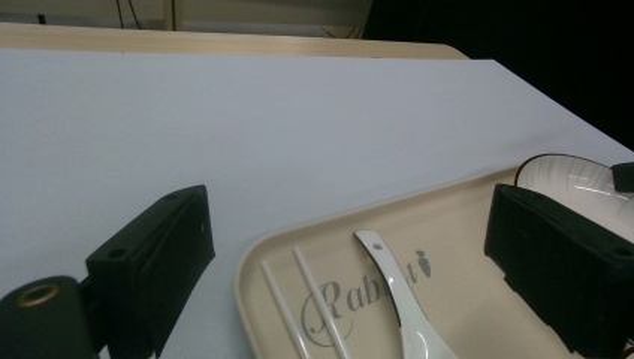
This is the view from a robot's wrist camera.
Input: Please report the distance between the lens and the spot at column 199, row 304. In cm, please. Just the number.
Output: 16.5
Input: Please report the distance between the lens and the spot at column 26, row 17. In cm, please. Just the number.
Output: 106.7
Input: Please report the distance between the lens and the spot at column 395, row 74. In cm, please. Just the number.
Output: 43.5
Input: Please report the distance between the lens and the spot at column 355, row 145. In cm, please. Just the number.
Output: 29.7
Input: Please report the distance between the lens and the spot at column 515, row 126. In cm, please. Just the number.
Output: 41.9
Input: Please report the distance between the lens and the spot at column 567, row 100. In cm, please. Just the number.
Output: 94.4
